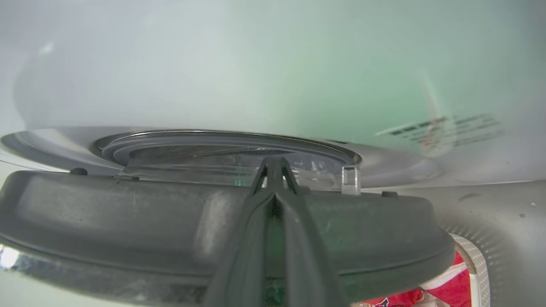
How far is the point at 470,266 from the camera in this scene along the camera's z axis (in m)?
0.363
